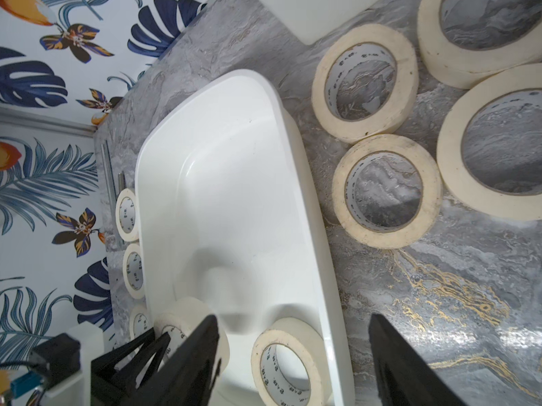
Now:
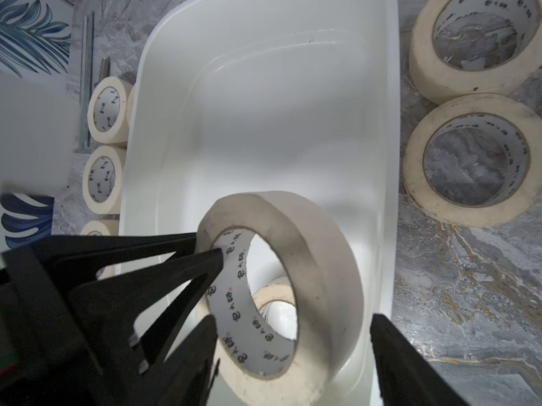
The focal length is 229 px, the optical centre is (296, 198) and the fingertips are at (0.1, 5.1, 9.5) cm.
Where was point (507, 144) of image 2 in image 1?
[411, 166]
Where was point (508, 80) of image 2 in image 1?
[387, 120]
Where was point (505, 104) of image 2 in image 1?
[391, 140]
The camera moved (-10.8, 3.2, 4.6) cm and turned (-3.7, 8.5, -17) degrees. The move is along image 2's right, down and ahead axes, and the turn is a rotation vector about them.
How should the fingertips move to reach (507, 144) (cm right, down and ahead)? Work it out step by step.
Match in image 1: (411, 166)
Lens distortion: small
With the camera's turn undone = (411, 166) rotated by (3.7, -8.5, 17) degrees = (378, 182)
Disparity in x = 378 - 507 = -129 px
Pixels from centre = 378 - 296 = 82 px
Depth = (focal length * move right - pixels from centre * move ahead) / disparity = (229 * (-10.8) - 82 * 4.6) / (-129) = (-2473.2 - 377.2) / (-129) = -2850.4 / (-129) = 22.1 cm
Right of the camera ≈ 20.4 cm
Down from the camera ≈ -4.9 cm
Offset = (right, down, depth) - fingertips = (20.4, -4.9, 22.1) - (0.1, 5.1, 9.5) = (20.3, -10.0, 12.6) cm
Between the fingers? no
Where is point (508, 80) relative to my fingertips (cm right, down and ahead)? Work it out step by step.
Match in image 1: (387, 120)
Lens distortion: small
With the camera's turn undone = (387, 120) rotated by (3.7, -8.5, 17) degrees = (371, 132)
Disparity in x = 371 - 508 = -137 px
Pixels from centre = 371 - 296 = 75 px
Depth = (focal length * move right - pixels from centre * move ahead) / disparity = (229 * (-10.8) - 75 * 4.6) / (-137) = (-2473.2 - 345) / (-137) = -2818.2 / (-137) = 20.6 cm
Right of the camera ≈ 19.2 cm
Down from the camera ≈ -9.9 cm
Offset = (right, down, depth) - fingertips = (19.2, -9.9, 20.6) - (0.1, 5.1, 9.5) = (19.1, -15.0, 11.1) cm
Between the fingers? no
